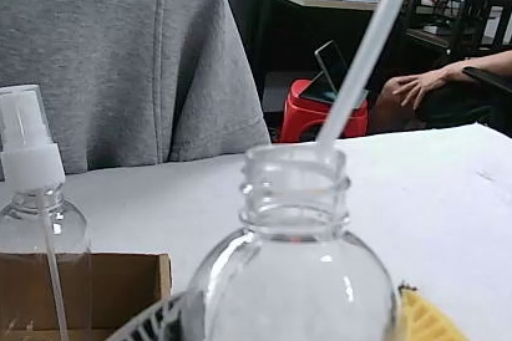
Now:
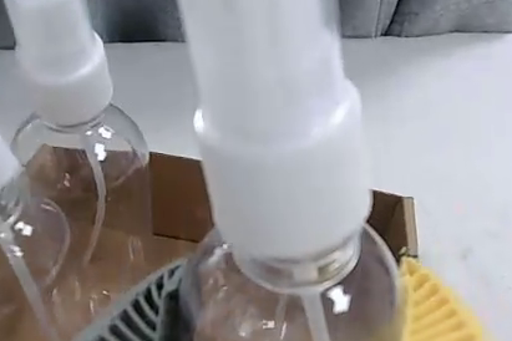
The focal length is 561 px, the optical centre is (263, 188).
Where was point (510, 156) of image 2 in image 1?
hidden
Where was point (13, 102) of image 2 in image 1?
out of view
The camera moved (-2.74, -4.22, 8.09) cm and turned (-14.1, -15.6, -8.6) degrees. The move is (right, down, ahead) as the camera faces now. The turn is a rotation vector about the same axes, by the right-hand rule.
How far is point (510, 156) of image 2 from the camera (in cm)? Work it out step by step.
Same point in image 1: hidden, so can't triangulate
Depth ≈ 36.5 cm
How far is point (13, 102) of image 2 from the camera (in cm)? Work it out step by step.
Same point in image 1: out of view, so can't triangulate
Depth ≈ 37.6 cm
